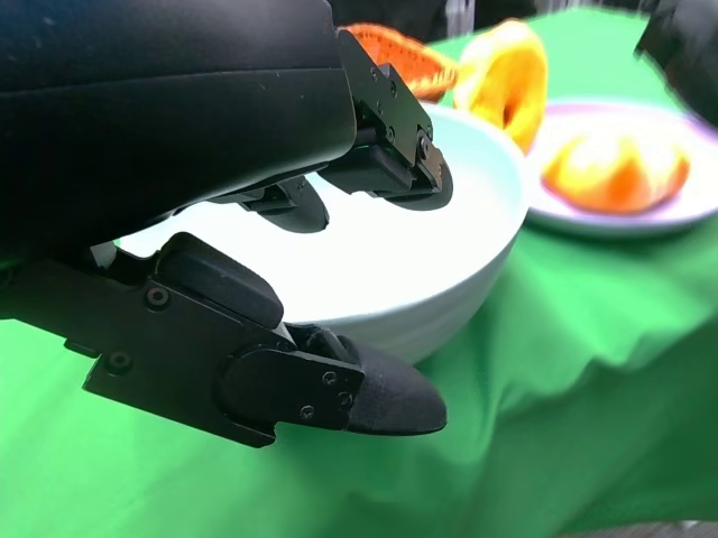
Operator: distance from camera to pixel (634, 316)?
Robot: 10.1 inches.
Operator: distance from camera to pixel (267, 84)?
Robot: 2.5 inches.
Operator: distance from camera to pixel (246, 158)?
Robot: 2.5 inches.
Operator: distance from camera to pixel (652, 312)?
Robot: 10.2 inches.
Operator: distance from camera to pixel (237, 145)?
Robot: 2.5 inches.
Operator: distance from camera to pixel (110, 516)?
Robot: 8.1 inches.
